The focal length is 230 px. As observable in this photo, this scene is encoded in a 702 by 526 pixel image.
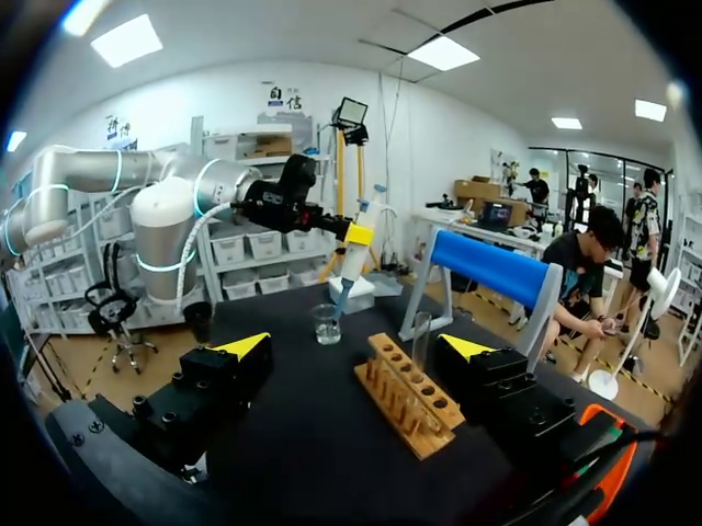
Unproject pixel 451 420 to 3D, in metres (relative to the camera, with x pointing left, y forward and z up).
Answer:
(-0.127, 0.230, -0.218)

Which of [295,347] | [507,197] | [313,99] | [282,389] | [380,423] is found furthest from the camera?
[507,197]

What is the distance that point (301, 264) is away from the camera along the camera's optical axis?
228.3 cm

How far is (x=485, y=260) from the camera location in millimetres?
357

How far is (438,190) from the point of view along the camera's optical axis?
313.1 cm

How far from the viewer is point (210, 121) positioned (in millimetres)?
1687

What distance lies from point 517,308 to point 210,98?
3536mm

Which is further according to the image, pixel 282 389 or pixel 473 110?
pixel 473 110

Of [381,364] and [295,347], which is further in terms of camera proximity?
[295,347]

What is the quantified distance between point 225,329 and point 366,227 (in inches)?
20.69

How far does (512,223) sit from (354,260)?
339.4cm

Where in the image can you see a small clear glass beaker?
[326,324]

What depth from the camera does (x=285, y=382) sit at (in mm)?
405

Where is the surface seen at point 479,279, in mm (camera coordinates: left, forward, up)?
(-218, 363, -42)

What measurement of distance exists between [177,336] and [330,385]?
195.3cm

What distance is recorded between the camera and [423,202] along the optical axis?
305.8cm

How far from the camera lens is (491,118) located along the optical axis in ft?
10.90

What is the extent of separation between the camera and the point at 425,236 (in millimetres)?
3056
